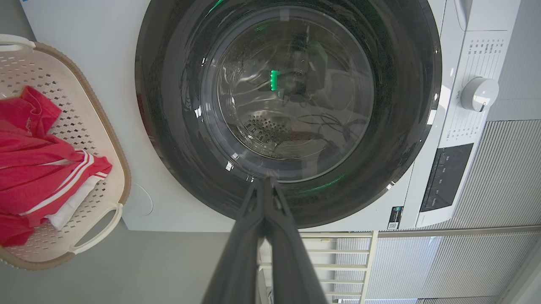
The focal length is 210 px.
Input: Please tell me the depth of the surface at (51, 33) as seen from the camera.
A: 31.6 cm B: 7.4 cm C: 15.3 cm D: 3.6 cm
Output: A: 31.6 cm
Input: What's the camera's distance to the door at pixel (288, 105)?
A: 35.2 cm B: 59.9 cm
Output: A: 35.2 cm
Input: Say which is more distant from the camera: the control knob at pixel (480, 93) or the surface at (106, 56).
A: the surface at (106, 56) B: the control knob at pixel (480, 93)
Output: A: the surface at (106, 56)
Input: Tell me the distance from the camera to the surface at (68, 241).
A: 28.9 cm B: 55.6 cm
Output: A: 28.9 cm
Input: Let me check the distance from the surface at (51, 33) to the door at pixel (288, 105).
A: 23.5 cm B: 41.0 cm C: 124.9 cm D: 71.5 cm
Output: B: 41.0 cm
